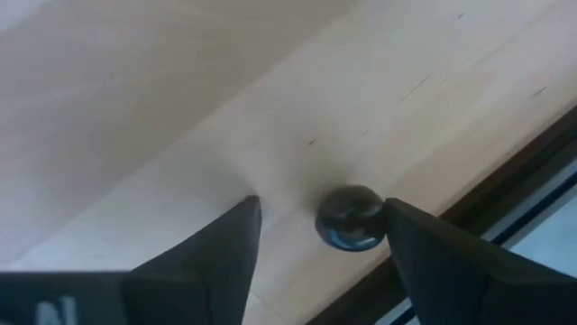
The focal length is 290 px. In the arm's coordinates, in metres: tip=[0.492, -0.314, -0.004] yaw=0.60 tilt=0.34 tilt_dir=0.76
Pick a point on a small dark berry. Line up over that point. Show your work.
Small dark berry: at (350, 218)
Spot straight below the gripper: (315, 211)
Error right in the picture ≈ 0.003 m
Error up in the picture ≈ 0.006 m, ignoring height (the point only appears below the landing spot because of the viewpoint)
Picture right, in the arm's axes = (cos(yaw), sin(yaw)) = (cos(0.60), sin(0.60)) = (0.825, 0.565)
Picture up, in the arm's axes = (-sin(yaw), cos(yaw)) = (-0.565, 0.825)
Move = error right × picture right + error up × picture up = 0.003 × (0.825, 0.565) + 0.006 × (-0.565, 0.825) = (-0.001, 0.007) m
Target = tip + move = (0.492, -0.314) + (-0.001, 0.007) = (0.491, -0.307) m
Length of the move = √((-0.001)² + 0.007²) = 0.007 m
Lined up to begin with (within 0.02 m)? 0.007 < 0.02, so yes
